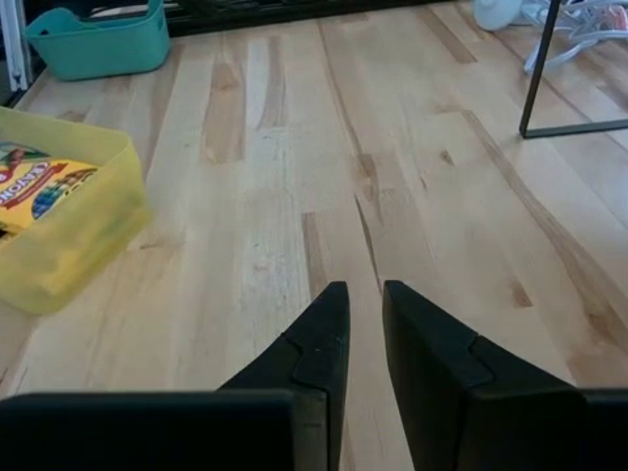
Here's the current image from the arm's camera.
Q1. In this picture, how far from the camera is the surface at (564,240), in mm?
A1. 281 millimetres.

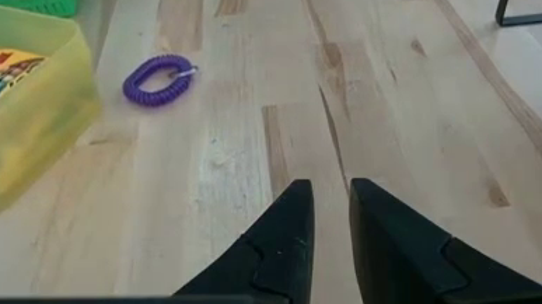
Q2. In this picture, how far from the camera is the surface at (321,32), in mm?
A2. 379 millimetres.

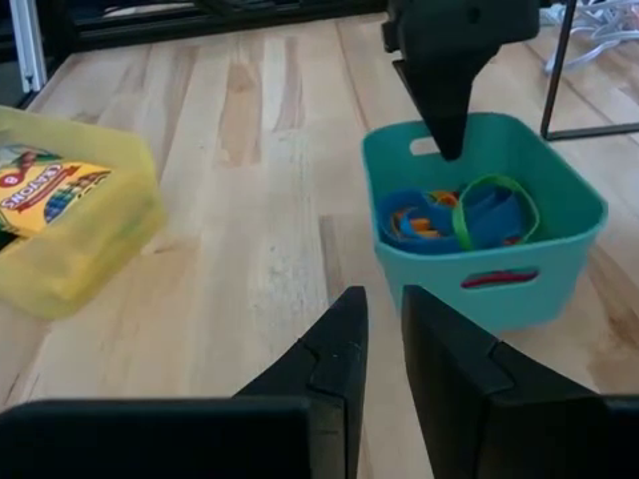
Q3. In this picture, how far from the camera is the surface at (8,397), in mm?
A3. 256 millimetres.

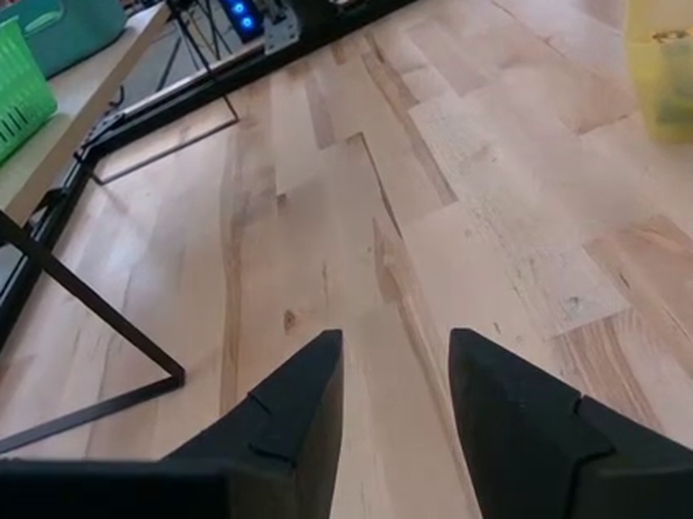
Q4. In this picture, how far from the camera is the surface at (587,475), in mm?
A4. 57 millimetres.

